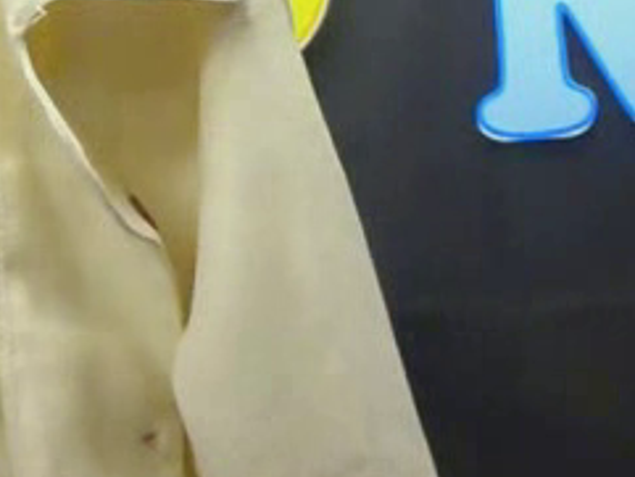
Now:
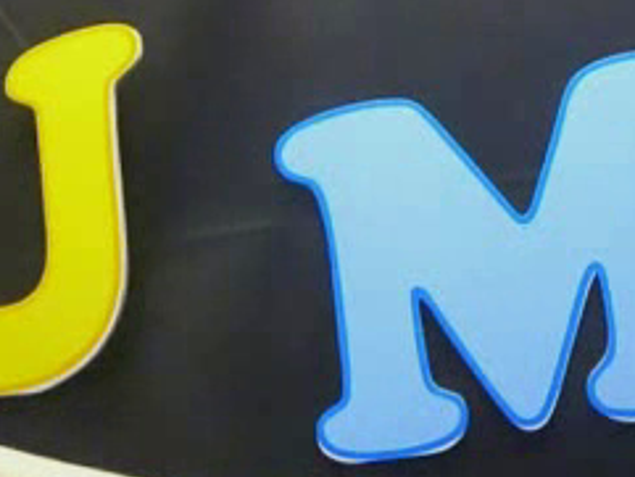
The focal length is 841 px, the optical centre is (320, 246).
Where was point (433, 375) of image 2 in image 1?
[570, 73]
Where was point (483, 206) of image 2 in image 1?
out of view
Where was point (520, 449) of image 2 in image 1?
out of view
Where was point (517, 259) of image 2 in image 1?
out of view
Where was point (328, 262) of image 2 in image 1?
out of view
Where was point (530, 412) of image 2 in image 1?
out of view
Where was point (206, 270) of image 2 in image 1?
out of view
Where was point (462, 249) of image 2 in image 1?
out of view
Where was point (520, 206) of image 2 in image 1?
out of view
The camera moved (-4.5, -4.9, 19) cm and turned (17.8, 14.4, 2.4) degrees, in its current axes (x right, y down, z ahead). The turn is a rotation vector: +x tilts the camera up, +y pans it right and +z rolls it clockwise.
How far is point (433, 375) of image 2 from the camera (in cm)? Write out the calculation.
Same point in image 1: (570, 73)
Lens distortion: too large to triangulate
Estimated depth: about 58.5 cm
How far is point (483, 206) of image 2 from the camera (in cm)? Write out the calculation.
Same point in image 1: out of view, so can't triangulate
Estimated depth: about 60.0 cm
